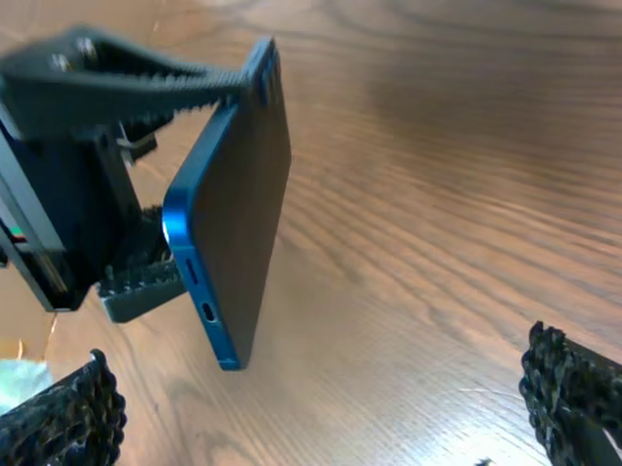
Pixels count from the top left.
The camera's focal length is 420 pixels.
Looking through the camera, the spot at pixel 235,247 is about 13.9 centimetres away.
Looking through the camera, the spot at pixel 180,447 is about 45.4 centimetres away.
Looking through the camera, the spot at pixel 476,57 is about 30.0 centimetres away.
Looking through the camera, the spot at pixel 599,300 is about 21.9 centimetres away.
Looking through the camera, the spot at pixel 31,108 is about 12.6 centimetres away.
Looking through the camera, the spot at pixel 563,386 is about 8.2 centimetres away.
